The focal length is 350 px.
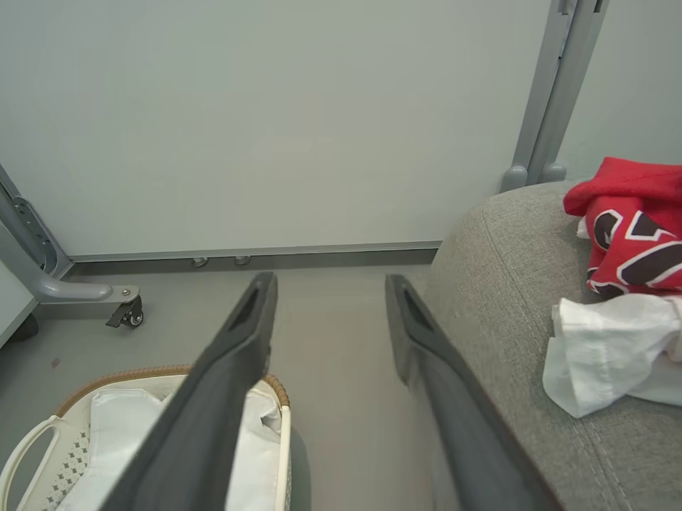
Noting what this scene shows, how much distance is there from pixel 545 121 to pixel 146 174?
0.70m

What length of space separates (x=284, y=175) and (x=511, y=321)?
0.47 m

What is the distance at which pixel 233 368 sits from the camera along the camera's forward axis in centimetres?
7.9

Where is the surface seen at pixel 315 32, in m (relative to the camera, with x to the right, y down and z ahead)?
(-0.037, -0.318, 0.485)

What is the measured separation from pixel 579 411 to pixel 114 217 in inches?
31.01

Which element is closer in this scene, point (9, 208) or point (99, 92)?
point (99, 92)

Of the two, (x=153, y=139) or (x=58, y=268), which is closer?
(x=153, y=139)

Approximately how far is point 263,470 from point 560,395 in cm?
35.2

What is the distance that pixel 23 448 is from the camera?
13.47 inches

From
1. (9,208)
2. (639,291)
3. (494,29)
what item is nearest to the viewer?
(639,291)

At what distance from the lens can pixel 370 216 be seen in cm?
68.4

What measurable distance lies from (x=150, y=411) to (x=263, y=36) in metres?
0.55

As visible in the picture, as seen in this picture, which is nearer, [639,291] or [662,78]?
[639,291]

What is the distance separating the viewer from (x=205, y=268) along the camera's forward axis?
2.661 ft

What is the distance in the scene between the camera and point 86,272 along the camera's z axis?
0.80m

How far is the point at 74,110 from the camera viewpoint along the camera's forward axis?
0.54 metres

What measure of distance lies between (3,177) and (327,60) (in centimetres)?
65.9

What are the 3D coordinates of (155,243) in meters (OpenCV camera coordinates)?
(-0.401, -0.025, 0.724)

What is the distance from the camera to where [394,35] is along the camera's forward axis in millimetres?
491

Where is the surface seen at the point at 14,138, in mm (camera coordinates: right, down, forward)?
(-590, -212, 569)

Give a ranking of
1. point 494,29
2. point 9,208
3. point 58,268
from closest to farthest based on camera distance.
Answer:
point 494,29, point 9,208, point 58,268

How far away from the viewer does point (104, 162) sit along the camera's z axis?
60.3cm

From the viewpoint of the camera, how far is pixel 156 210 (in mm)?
670
